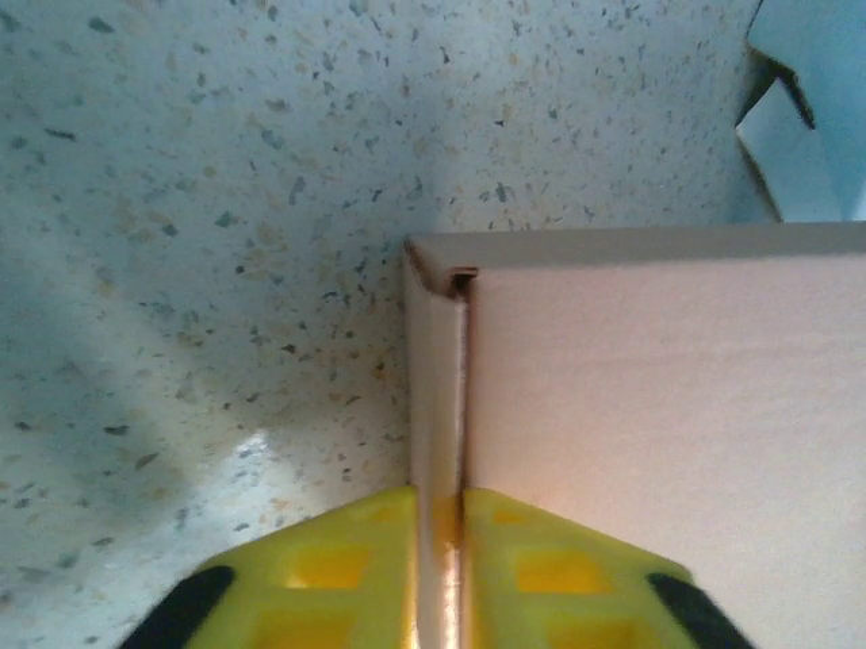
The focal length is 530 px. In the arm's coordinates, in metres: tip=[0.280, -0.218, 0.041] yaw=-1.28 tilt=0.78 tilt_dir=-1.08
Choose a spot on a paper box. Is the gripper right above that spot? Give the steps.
Paper box: at (650, 433)
Spot straight below the gripper: (340, 447)
Gap right in the image ≈ 0.050 m
Gap up in the image ≈ 0.003 m
Image right, in the arm's axes = (cos(yaw), sin(yaw)) = (cos(-1.28), sin(-1.28)) = (0.287, -0.958)
Image up, in the arm's axes = (-sin(yaw), cos(yaw)) = (0.958, 0.287)
Move = gap right × image right + gap up × image up = 0.050 × (0.287, -0.958) + 0.003 × (0.958, 0.287) = (0.017, -0.047) m
New position = tip + move = (0.280, -0.218) + (0.017, -0.047) = (0.297, -0.265) m
Distance to move = √(0.017² + (-0.047)²) = 0.050 m
Lined up (within 0.02 m)? 0.050 ≥ 0.02, so no
